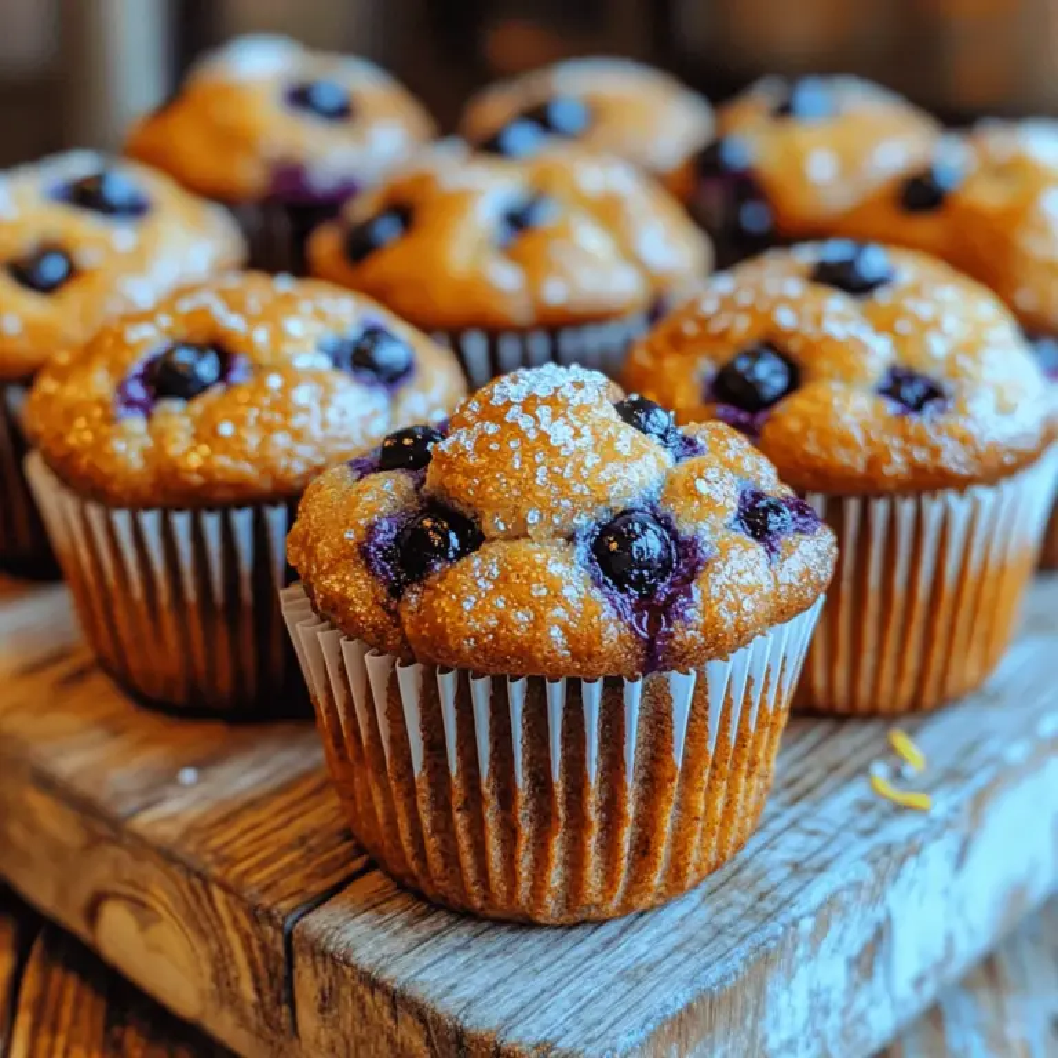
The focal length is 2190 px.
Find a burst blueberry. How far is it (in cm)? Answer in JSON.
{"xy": [108, 194], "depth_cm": 39.2}
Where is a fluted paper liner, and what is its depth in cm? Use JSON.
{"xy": [547, 772], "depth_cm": 27.4}
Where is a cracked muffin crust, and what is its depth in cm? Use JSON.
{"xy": [561, 539], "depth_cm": 26.7}
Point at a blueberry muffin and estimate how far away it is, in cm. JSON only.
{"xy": [553, 645], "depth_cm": 25.9}
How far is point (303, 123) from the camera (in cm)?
45.8
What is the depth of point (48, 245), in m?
0.379
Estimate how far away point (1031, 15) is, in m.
0.447
